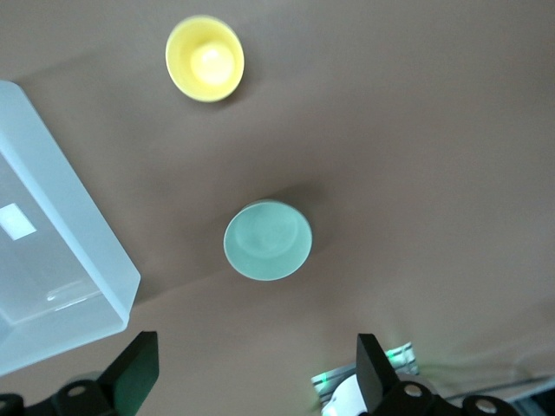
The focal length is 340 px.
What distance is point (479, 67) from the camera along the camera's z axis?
0.433 m

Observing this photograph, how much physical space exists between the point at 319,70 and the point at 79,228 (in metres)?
0.352

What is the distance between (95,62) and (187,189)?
0.610 feet

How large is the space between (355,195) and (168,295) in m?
0.331

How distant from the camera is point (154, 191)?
0.464 m

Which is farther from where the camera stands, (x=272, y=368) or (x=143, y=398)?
(x=272, y=368)

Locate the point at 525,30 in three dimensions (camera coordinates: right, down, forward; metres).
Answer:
(0.308, -0.227, 0.419)

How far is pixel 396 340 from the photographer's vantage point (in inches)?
24.30

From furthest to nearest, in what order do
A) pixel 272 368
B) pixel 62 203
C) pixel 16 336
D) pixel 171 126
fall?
pixel 272 368 → pixel 16 336 → pixel 171 126 → pixel 62 203

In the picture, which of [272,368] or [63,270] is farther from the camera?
[272,368]

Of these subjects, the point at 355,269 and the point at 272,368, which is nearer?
the point at 355,269

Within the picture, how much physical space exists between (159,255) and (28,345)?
0.213 meters

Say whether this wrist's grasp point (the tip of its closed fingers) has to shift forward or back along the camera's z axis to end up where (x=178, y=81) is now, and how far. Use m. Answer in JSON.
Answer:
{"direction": "forward", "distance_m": 0.208}

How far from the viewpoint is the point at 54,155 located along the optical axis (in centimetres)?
41.3

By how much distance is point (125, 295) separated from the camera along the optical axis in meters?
0.425

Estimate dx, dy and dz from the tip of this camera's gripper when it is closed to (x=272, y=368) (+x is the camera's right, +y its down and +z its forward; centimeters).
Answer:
(-0.3, 22.7, 45.3)

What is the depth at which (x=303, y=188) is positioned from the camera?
1.586 feet

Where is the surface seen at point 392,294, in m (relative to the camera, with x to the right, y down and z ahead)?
(0.192, 0.141, 0.573)

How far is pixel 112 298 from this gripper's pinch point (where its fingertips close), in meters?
0.292

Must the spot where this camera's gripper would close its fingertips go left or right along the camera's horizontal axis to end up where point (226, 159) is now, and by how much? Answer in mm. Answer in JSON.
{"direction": "left", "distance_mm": 62}

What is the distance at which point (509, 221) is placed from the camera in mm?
532

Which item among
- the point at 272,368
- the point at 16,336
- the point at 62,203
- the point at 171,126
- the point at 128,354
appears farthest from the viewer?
the point at 272,368

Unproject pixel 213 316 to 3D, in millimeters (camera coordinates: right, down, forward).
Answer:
(-110, 175, 557)

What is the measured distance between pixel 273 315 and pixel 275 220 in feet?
0.598

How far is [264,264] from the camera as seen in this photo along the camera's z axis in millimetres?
498

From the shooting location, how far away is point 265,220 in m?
0.485

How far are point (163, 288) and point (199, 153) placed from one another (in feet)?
0.741
